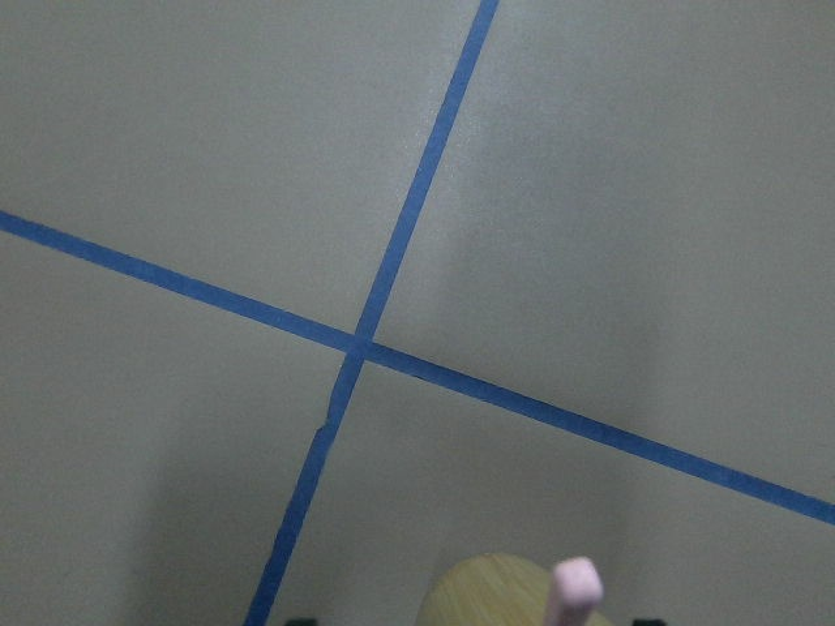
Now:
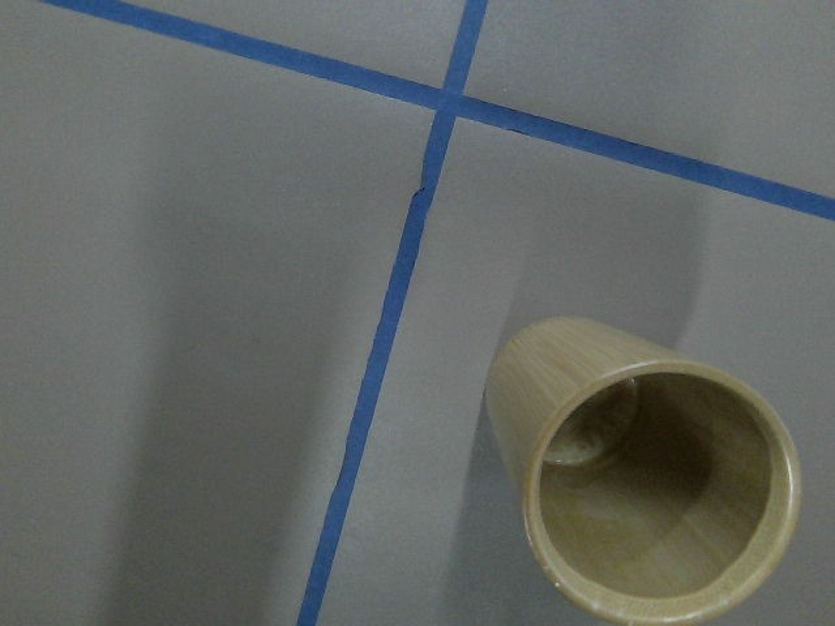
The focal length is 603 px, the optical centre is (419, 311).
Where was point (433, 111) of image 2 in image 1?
[343, 353]
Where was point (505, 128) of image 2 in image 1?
[409, 374]
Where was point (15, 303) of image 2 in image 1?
out of view
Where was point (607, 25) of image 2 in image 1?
[504, 292]
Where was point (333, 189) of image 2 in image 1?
[239, 419]
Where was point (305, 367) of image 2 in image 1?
[182, 607]
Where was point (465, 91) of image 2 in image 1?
[374, 338]
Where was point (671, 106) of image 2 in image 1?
[561, 366]
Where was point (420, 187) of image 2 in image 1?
[324, 423]
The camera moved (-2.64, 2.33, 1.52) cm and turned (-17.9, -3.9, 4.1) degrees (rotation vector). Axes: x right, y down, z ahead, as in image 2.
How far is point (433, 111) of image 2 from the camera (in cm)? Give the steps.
Same point in image 1: (343, 353)
Lens distortion: small
Corrected for the turn = (343, 353) rotated by (17.9, 3.9, -4.1) degrees = (380, 166)
Parallax in y = 166 - 111 = 55 px
Pixels from centre = 166 - 311 = -145 px
Depth = (focal length * move down - pixels from centre * move ahead) / parallax = (603 * 2.33 - (-145) * 1.52) / 55 = (1404.99 - (-220.4)) / 55 = 1625.39 / 55 = 29.6 cm
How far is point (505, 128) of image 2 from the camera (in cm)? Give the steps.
Same point in image 1: (409, 374)
Lens distortion: small
Corrected for the turn = (409, 374) rotated by (17.9, 3.9, -4.1) degrees = (448, 183)
Parallax in x = 448 - 505 = -57 px
Pixels from centre = 448 - 419 = 29 px
Depth = (focal length * move right - pixels from centre * move ahead) / parallax = (603 * (-2.64) - 29 * 1.52) / (-57) = (-1591.92 - 44.08) / (-57) = -1636 / (-57) = 28.7 cm
